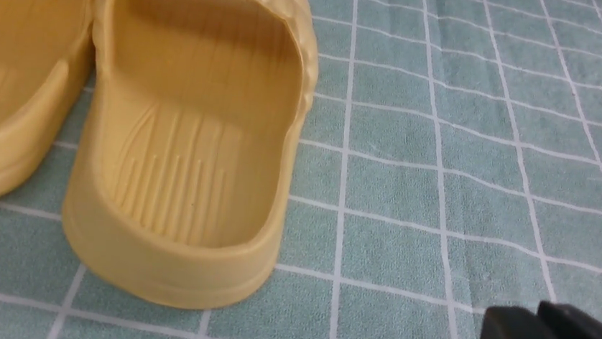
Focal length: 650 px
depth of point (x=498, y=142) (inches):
14.0
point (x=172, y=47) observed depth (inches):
13.0
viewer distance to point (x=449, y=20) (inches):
17.4
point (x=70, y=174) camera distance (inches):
10.6
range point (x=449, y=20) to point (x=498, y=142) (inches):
4.8
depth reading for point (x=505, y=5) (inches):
18.9
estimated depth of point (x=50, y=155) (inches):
10.8
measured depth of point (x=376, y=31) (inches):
16.2
